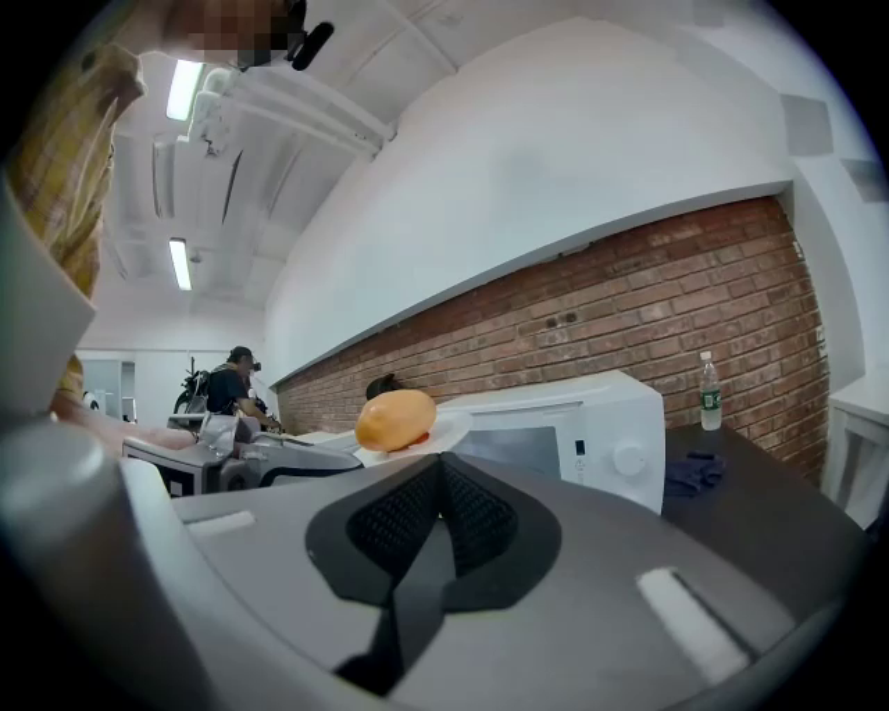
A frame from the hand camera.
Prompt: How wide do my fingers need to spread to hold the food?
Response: Roughly 83 millimetres.

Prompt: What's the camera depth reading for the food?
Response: 206 millimetres from the camera.

